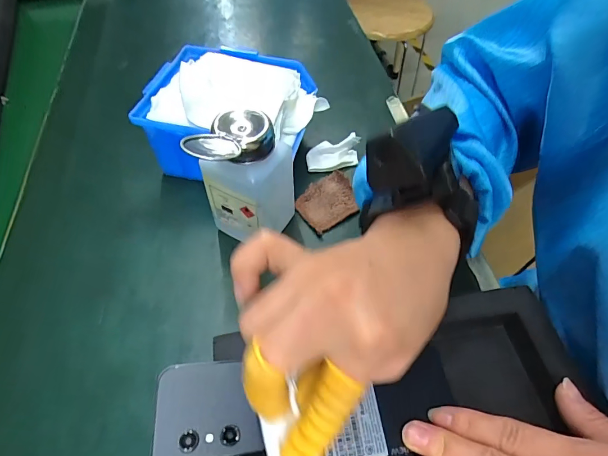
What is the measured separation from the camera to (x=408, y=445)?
19.4 centimetres

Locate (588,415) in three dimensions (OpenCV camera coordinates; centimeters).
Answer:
(15.2, 10.0, 18.3)

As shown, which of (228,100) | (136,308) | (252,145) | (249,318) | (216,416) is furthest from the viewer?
(228,100)

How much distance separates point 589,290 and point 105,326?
1.029ft

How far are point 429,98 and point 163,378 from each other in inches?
10.24

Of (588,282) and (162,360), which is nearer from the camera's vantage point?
(588,282)

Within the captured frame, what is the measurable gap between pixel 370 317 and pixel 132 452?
0.170 m

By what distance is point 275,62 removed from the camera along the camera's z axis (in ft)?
1.220

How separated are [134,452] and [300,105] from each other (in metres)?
0.309

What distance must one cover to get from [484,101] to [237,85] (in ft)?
0.857

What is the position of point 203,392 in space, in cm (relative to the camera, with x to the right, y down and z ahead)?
(-5.2, 8.7, 19.4)

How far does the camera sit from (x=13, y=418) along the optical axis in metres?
0.226

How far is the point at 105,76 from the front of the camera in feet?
1.543

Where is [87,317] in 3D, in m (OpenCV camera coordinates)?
(-0.155, 0.065, 0.273)

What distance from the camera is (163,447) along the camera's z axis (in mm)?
177

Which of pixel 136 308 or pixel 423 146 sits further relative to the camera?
pixel 136 308

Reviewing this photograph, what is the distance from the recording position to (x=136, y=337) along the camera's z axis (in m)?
0.264

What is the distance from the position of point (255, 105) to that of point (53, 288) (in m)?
0.273

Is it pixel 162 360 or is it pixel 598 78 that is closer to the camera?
pixel 598 78

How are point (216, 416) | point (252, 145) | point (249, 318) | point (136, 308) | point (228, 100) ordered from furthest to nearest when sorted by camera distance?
point (228, 100) > point (136, 308) > point (252, 145) > point (216, 416) > point (249, 318)

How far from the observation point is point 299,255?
187 millimetres

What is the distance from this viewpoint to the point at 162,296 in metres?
0.283

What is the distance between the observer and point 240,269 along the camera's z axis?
0.595ft
